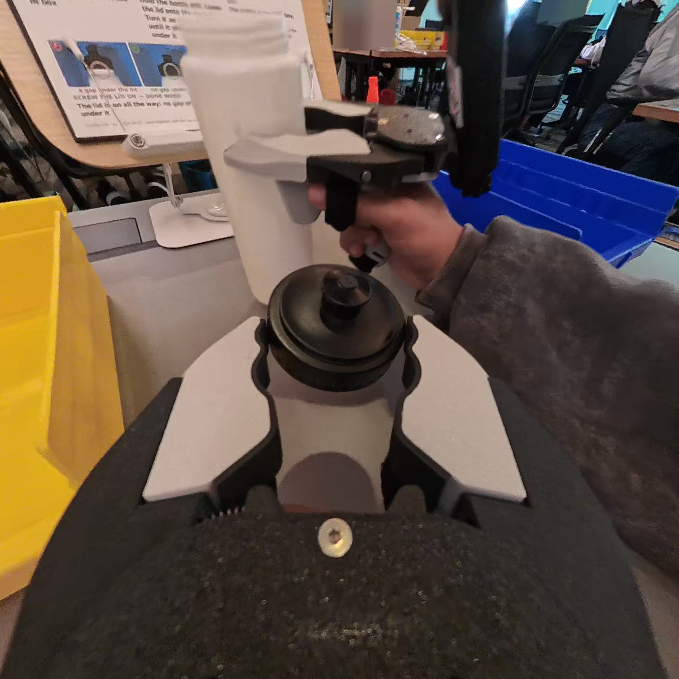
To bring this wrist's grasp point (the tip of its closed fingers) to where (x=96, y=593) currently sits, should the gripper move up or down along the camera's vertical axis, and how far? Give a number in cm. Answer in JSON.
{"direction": "down", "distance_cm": 5.1}

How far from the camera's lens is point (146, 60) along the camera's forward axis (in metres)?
0.29

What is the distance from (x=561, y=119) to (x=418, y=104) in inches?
75.30

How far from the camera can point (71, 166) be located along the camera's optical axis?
1.18m

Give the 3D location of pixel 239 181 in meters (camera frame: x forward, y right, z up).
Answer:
(0.201, -0.071, 0.111)

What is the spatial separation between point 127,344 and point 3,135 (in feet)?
8.51

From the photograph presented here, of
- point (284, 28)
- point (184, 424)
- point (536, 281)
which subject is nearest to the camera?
point (184, 424)

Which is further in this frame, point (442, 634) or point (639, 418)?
point (639, 418)

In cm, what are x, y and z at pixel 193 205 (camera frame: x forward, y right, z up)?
(47.9, -24.6, 22.5)

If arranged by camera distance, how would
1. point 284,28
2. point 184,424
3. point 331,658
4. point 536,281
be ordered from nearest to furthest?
1. point 331,658
2. point 184,424
3. point 284,28
4. point 536,281

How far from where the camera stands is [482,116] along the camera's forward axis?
0.17m

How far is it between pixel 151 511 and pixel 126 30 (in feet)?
1.44

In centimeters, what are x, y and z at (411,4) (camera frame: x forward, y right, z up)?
(340.2, 85.9, 400.1)

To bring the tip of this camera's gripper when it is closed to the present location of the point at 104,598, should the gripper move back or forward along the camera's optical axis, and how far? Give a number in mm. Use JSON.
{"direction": "back", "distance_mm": 98}

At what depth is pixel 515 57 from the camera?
2.12m

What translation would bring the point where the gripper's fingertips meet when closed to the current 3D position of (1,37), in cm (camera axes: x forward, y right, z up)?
(10.2, -29.0, 25.0)

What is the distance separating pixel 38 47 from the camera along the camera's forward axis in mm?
255

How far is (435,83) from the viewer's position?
4.33m

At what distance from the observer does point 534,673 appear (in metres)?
0.04

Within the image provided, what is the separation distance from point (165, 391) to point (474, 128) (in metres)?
0.22

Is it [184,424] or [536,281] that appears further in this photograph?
[536,281]

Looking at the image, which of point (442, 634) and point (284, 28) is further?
point (284, 28)

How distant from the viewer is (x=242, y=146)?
176 mm

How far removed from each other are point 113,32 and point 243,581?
0.46 metres

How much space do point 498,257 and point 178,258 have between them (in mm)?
380

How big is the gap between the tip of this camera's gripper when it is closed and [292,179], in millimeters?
103

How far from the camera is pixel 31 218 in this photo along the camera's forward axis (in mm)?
263
